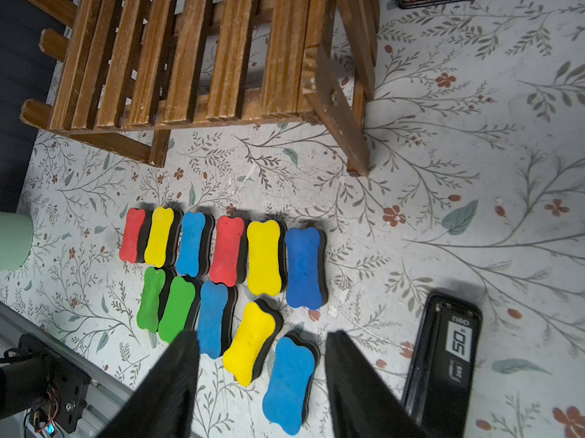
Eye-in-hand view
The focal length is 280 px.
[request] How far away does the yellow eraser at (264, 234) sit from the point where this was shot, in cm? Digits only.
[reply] 29
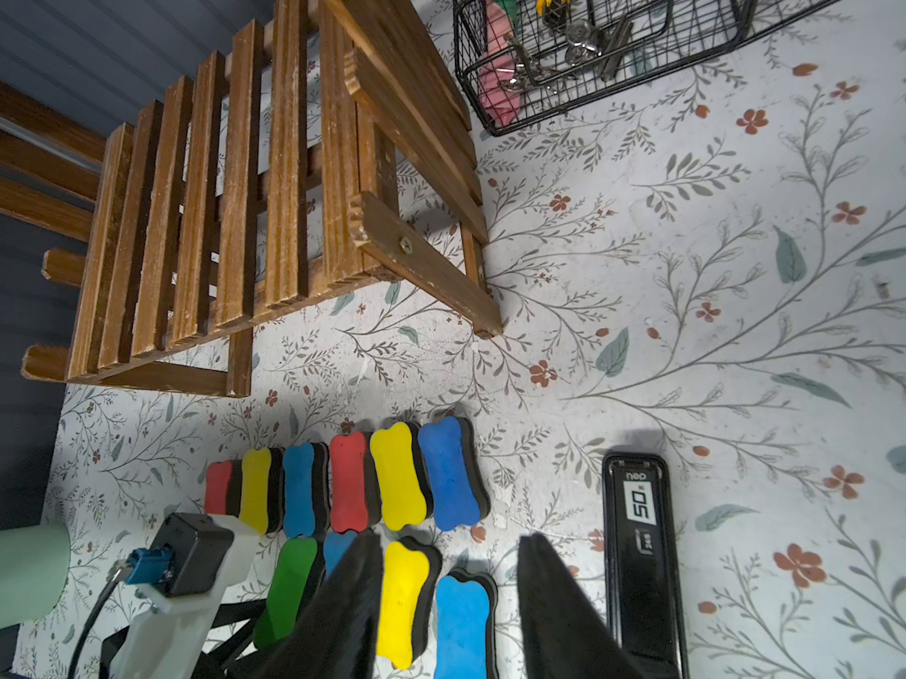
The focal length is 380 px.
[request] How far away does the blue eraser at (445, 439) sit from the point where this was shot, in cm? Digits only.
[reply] 28
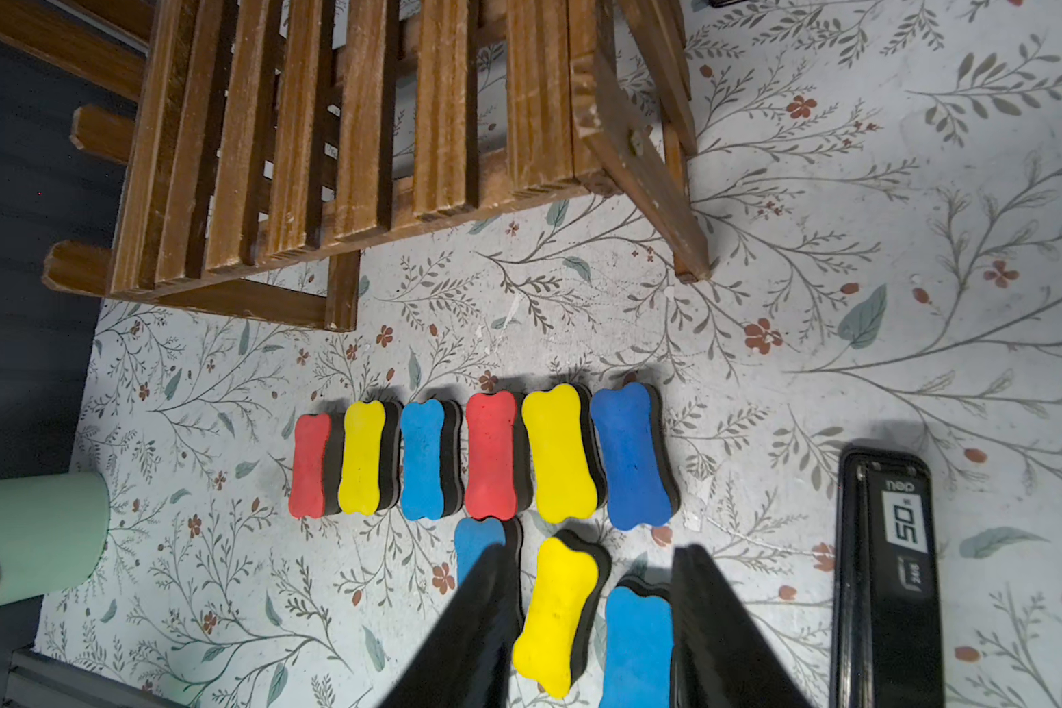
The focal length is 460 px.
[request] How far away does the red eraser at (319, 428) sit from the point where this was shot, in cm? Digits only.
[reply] 35
